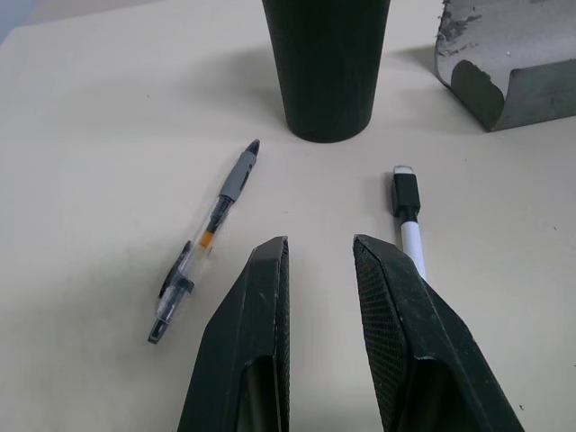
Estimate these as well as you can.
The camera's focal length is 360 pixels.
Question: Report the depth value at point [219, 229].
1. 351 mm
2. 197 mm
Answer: 2. 197 mm

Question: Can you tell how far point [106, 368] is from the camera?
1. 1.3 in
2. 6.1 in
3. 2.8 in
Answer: 2. 6.1 in

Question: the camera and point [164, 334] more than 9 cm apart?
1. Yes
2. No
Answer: 1. Yes

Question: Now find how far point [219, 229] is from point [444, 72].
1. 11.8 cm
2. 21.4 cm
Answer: 2. 21.4 cm

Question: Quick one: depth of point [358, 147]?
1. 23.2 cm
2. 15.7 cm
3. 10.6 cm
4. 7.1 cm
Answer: 1. 23.2 cm

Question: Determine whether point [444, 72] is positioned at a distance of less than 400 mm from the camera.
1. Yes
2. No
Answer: 1. Yes

